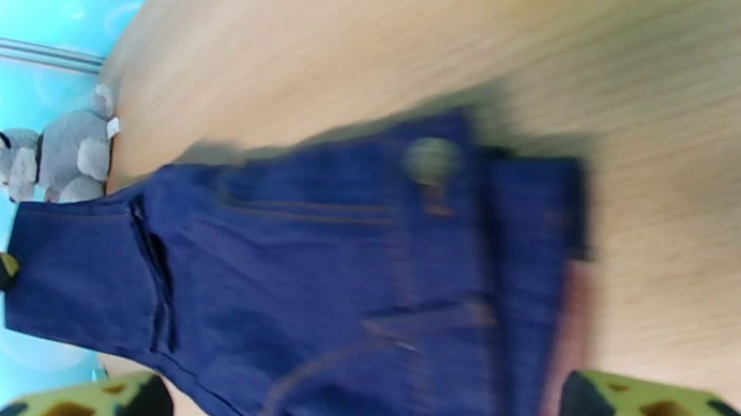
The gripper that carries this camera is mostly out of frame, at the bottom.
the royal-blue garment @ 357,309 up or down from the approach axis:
Down.
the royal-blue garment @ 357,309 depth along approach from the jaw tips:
121 mm.
